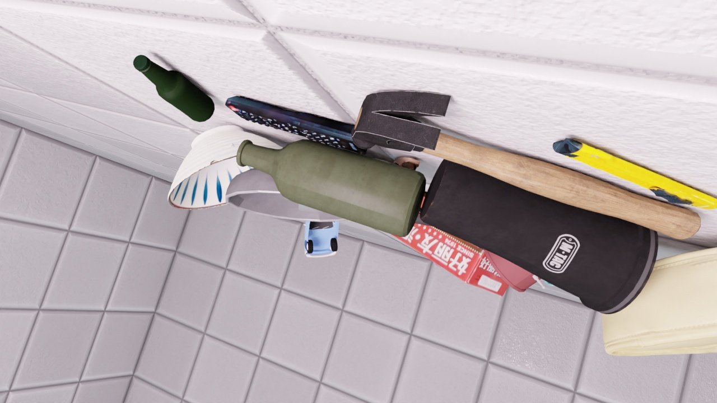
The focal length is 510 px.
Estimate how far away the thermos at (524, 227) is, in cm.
51.8
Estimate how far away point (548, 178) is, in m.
0.413
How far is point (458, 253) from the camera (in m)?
0.854
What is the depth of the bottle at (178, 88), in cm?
52.5
